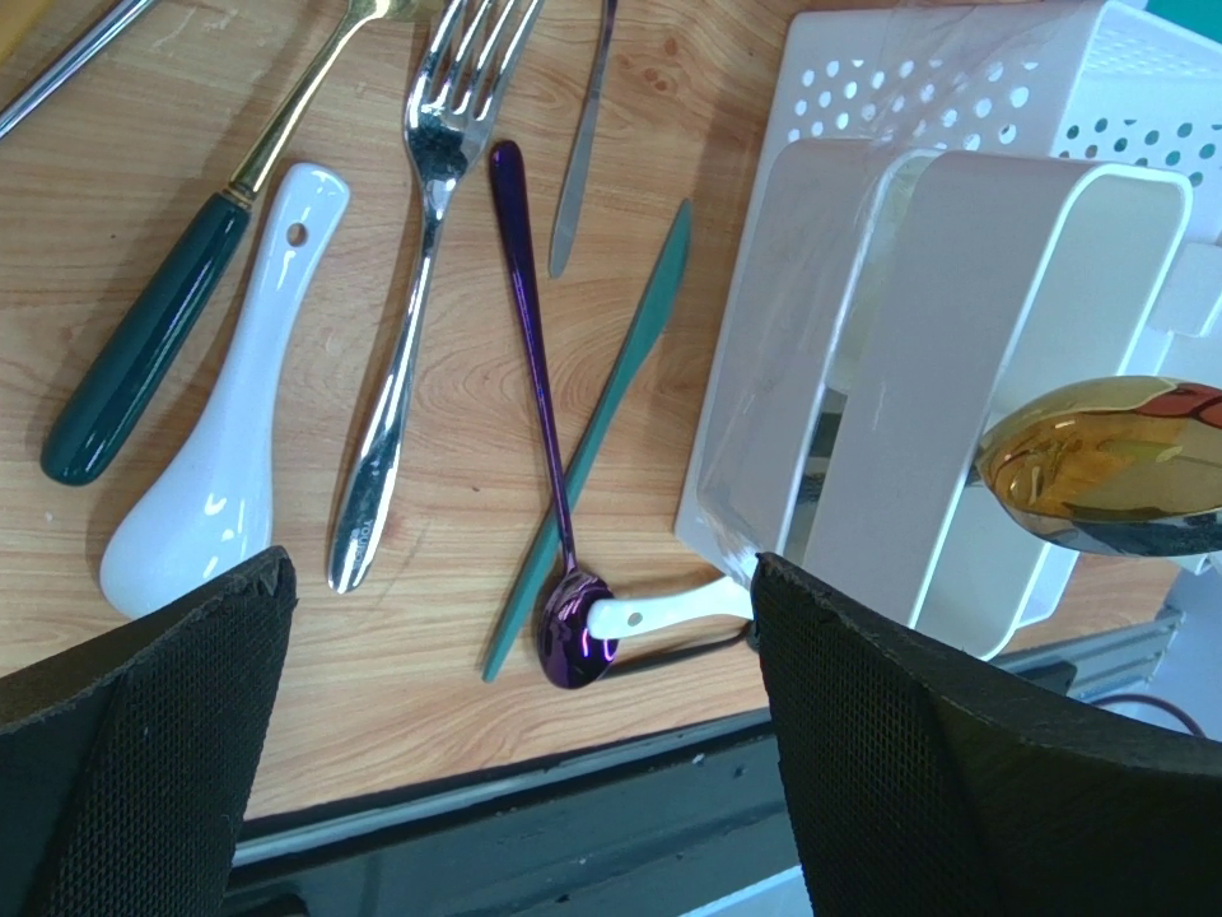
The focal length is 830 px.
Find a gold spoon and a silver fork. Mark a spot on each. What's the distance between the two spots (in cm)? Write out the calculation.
Gold spoon: pixel (1133, 469), depth ≈ 15.8 cm
Silver fork: pixel (416, 288), depth ≈ 24.4 cm
Gap across the image ≈ 15.9 cm
Depth gap = 24.4 - 15.8 = 8.6 cm
Distance = sqrt(gap across the image^2 + depth gap^2) = sqrt(15.9^2 + 8.6^2) = 18.1 cm
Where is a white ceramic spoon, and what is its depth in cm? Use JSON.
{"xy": [225, 478], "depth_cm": 22.3}
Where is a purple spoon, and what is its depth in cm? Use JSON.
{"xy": [541, 422], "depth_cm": 28.8}
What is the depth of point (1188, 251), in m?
0.277
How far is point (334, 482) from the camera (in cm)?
25.8
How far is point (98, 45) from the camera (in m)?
0.181
